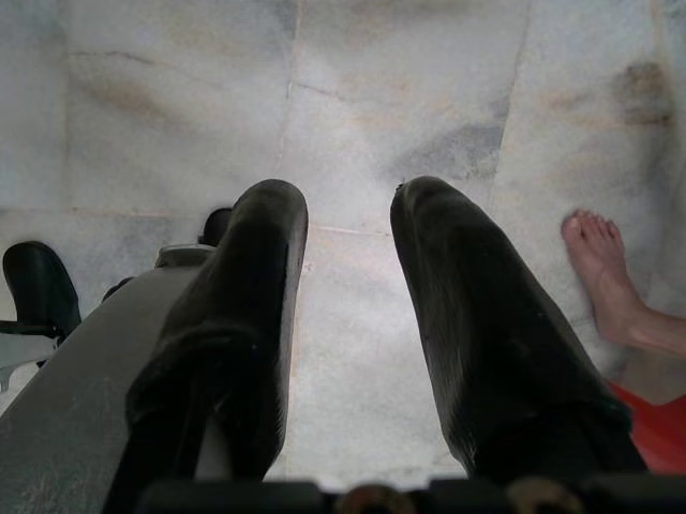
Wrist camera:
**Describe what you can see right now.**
Two dark gripper fingers point out over a marble-tiled floor, with a bare foot and something red on the right, and a grey object and black items on the left.

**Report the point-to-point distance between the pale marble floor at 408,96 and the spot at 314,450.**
22.5 inches

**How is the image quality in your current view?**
Slightly soft and grainy

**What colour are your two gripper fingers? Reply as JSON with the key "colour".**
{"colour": "black"}

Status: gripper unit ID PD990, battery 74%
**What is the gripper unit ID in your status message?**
The gripper unit ID is PD990.

